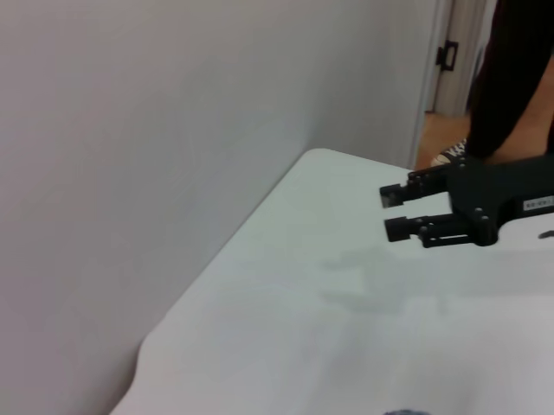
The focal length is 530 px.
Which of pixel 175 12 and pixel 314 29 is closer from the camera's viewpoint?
pixel 175 12

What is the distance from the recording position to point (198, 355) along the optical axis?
493 mm

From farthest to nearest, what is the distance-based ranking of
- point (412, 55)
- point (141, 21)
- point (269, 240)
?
point (412, 55) → point (269, 240) → point (141, 21)

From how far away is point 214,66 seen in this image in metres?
0.479

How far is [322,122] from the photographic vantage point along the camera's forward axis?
29.70 inches

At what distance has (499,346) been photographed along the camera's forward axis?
1.599 ft

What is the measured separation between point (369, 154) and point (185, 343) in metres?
0.629

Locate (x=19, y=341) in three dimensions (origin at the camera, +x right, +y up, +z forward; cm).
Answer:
(-17.3, -9.1, 36.7)

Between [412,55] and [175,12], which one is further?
[412,55]

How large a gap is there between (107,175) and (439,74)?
6.143ft

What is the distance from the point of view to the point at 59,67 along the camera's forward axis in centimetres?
33.3

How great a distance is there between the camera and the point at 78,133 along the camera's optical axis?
0.361 m

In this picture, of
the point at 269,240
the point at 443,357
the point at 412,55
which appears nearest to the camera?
the point at 443,357

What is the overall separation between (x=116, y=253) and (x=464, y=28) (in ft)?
5.933

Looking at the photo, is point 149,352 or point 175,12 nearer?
point 175,12

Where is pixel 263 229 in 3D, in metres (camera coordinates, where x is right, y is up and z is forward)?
(-0.009, -0.023, 0.620)

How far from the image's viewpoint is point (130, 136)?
1.336ft

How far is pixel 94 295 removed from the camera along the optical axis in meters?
0.424

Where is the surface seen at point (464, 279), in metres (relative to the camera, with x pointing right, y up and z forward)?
(0.200, -0.072, 0.549)

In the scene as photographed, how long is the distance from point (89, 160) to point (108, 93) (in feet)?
0.161

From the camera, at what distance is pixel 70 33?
0.334m

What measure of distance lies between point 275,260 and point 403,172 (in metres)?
0.227

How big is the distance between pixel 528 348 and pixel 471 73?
5.590 ft
